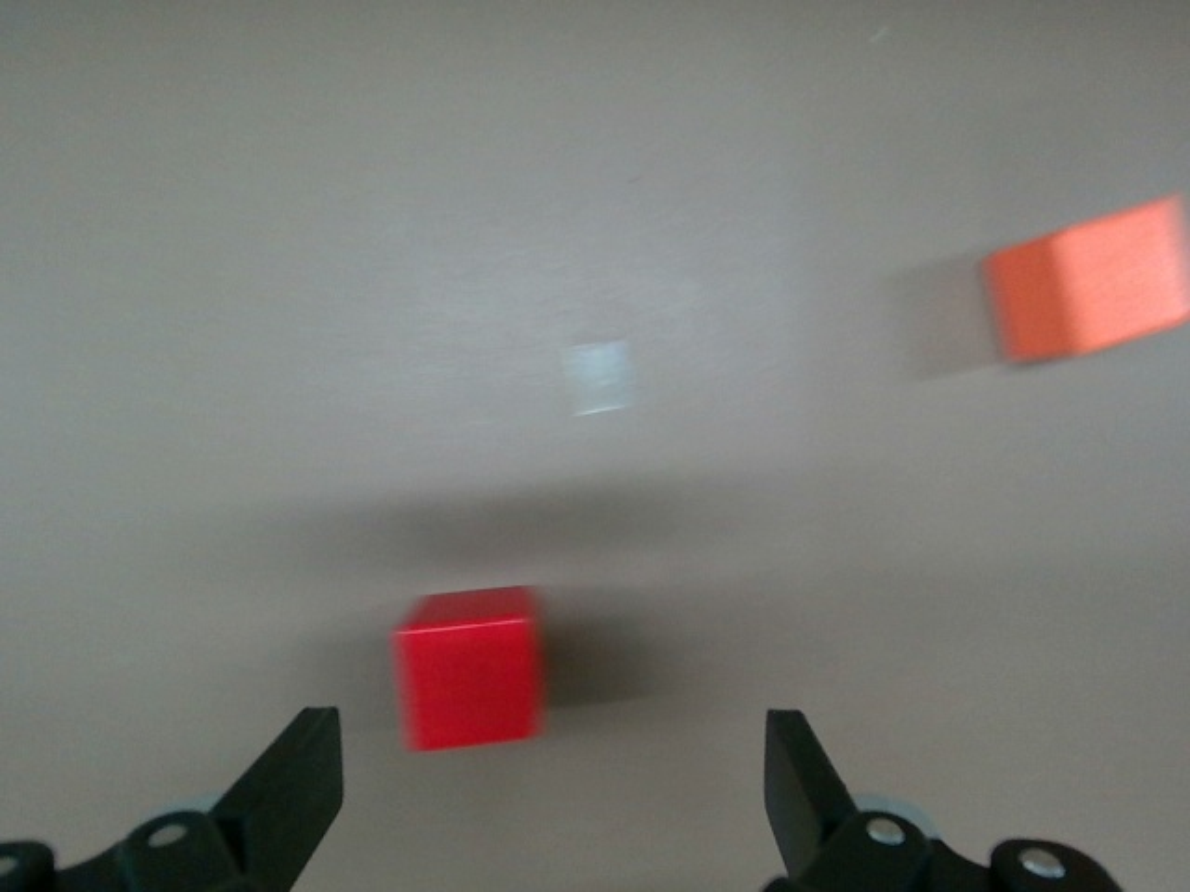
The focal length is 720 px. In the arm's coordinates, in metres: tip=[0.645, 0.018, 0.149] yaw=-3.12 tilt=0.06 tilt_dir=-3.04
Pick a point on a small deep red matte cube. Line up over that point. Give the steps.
Small deep red matte cube: at (465, 649)
Going straight down, the gripper lands at: (557, 565)
Offset right in the image ≈ -0.035 m
Offset up in the image ≈ -0.020 m
Image right, in the arm's axes = (cos(yaw), sin(yaw)) = (cos(-3.12), sin(-3.12)) = (-1.000, -0.022)
Image up, in the arm's axes = (-sin(yaw), cos(yaw)) = (0.022, -1.000)
Move = offset right × image right + offset up × image up = -0.035 × (-1.000, -0.022) + (-0.020) × (0.022, -1.000) = (0.035, 0.021) m
Goal = tip + move = (0.645, 0.018) + (0.035, 0.021) = (0.680, 0.039) m
Length of the move = √(0.035² + 0.021²) = 0.041 m
Already lined up (within 0.02 m)? 0.041 ≥ 0.02, so no
